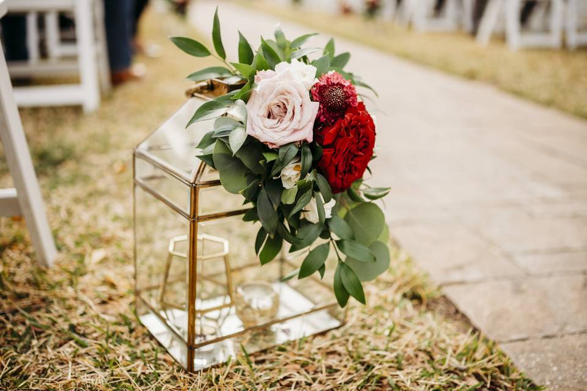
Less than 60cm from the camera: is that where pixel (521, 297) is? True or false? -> false
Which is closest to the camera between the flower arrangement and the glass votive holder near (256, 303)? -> flower arrangement
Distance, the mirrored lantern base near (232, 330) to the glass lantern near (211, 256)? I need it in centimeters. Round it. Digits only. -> 11
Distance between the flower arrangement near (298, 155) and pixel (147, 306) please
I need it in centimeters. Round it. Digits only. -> 34
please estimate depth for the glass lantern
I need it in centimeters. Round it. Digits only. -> 99
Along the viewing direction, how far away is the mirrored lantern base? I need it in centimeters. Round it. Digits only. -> 102
